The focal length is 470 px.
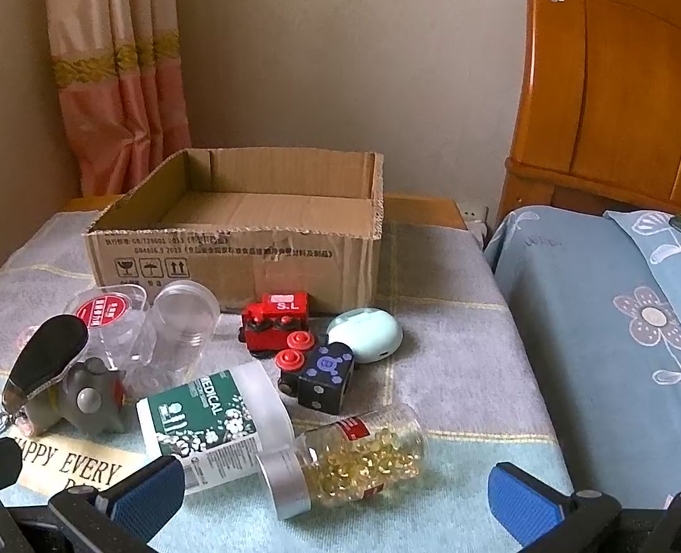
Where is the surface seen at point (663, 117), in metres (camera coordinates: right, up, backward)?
(0.656, 0.360, -0.774)

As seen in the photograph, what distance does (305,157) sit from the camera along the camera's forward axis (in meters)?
0.576

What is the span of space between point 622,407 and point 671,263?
1.134 feet

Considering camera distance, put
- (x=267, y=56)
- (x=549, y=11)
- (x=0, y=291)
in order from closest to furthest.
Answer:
1. (x=0, y=291)
2. (x=549, y=11)
3. (x=267, y=56)

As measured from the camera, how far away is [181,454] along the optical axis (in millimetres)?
232

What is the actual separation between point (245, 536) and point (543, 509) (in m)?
0.196

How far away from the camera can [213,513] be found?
9.51 inches

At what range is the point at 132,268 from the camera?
1.253ft

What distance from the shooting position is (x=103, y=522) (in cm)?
6.8

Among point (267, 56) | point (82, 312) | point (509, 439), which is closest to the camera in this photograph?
point (509, 439)

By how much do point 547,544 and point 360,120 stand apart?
1.083 metres

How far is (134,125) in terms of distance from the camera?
0.798 m

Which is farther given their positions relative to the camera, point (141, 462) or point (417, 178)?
point (417, 178)

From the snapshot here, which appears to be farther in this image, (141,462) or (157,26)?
(157,26)

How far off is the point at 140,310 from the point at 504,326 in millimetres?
306

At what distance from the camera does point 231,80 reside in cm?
103.9

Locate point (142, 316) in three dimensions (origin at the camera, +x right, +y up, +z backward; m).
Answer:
(-0.151, -0.027, -0.340)

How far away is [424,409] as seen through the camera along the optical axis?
1.043 ft

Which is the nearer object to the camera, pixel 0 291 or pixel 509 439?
pixel 509 439

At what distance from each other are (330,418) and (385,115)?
0.889 m

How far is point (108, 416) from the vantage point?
279mm

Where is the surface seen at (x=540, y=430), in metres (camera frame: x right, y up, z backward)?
(0.143, -0.105, -0.303)

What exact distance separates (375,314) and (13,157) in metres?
0.730
